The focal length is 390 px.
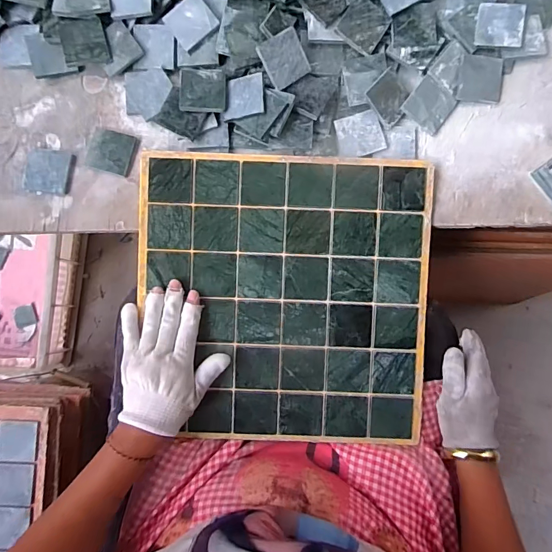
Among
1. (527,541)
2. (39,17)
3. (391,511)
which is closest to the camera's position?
(391,511)

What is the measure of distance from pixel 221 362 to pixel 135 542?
0.664ft

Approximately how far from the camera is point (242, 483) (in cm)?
41.3

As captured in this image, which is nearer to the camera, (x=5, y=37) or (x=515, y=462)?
(x=5, y=37)

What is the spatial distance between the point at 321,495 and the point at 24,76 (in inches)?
22.92

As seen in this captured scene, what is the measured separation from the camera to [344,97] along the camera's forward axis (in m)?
0.460

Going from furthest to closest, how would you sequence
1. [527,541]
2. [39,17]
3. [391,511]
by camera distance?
[527,541], [39,17], [391,511]

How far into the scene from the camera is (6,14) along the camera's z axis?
17.84 inches

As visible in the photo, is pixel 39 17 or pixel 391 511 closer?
pixel 391 511

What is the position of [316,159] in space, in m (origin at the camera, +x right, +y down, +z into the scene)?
(0.045, -0.131, 0.441)

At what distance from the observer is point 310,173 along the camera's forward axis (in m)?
0.441

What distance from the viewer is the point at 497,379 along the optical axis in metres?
0.886

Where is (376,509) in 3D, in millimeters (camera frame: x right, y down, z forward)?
(108, 251, 419)

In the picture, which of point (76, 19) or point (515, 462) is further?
point (515, 462)

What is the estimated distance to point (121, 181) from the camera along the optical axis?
0.469 metres

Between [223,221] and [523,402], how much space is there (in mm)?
835

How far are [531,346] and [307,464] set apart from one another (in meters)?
0.716

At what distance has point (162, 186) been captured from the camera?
45.2cm

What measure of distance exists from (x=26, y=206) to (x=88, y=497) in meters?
0.326

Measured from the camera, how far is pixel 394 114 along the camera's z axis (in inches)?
17.58

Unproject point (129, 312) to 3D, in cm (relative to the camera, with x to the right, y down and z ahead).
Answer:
(-16.7, 4.2, 44.8)

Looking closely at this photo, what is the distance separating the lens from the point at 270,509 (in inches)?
14.27

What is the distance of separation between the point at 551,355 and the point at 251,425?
80.2 centimetres
